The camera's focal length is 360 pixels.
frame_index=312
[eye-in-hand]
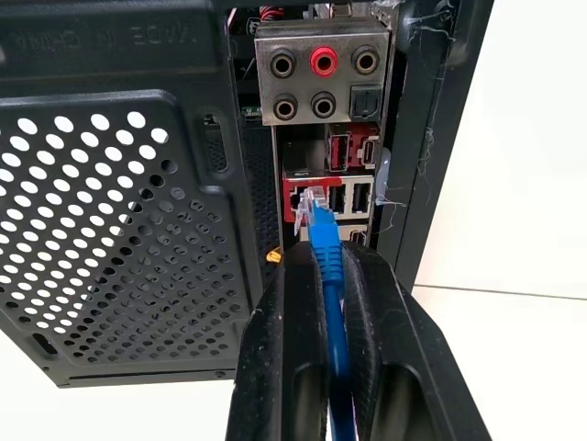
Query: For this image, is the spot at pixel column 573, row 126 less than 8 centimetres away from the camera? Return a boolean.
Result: false
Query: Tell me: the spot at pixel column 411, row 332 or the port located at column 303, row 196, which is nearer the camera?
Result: It's the spot at pixel column 411, row 332.
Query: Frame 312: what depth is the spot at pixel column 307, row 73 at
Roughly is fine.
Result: Close to 10 centimetres.
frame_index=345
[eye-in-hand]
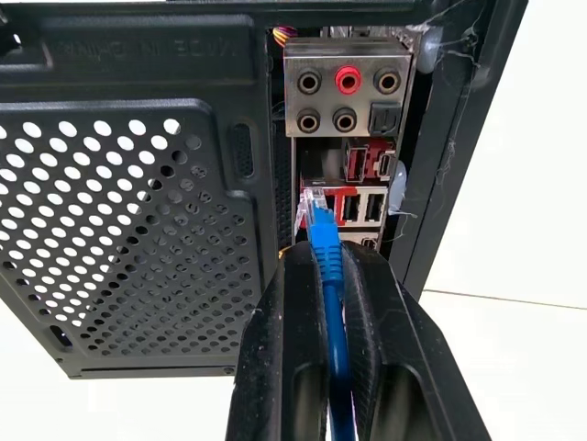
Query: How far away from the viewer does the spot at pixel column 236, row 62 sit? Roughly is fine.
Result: Maybe 10 centimetres.
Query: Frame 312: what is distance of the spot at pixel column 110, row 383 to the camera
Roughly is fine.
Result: 20 centimetres or so.
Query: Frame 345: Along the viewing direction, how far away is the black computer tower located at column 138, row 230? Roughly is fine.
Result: It's about 14 centimetres away.
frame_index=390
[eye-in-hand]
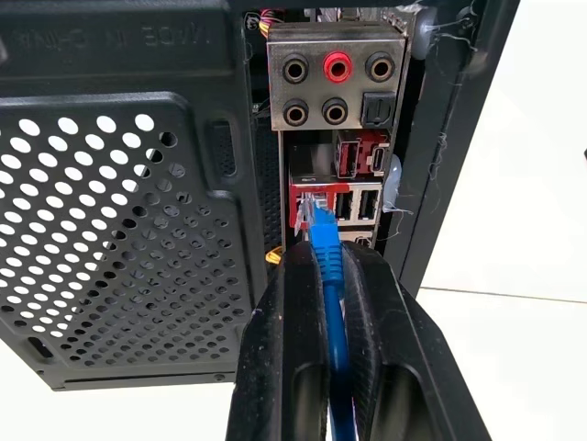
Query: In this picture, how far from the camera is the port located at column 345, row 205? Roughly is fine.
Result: I'd estimate 13 centimetres.
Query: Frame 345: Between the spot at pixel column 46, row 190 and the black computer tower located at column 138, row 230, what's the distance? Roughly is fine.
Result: roughly 3 centimetres
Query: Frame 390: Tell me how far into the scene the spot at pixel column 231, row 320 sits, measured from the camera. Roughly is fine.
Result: Looks like 17 centimetres.
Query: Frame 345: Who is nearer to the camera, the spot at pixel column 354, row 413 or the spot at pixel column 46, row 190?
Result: Looks like the spot at pixel column 354, row 413.
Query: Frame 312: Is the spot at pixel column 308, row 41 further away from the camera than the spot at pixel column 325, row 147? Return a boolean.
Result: false
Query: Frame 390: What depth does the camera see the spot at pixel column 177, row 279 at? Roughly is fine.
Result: 15 centimetres, roughly.
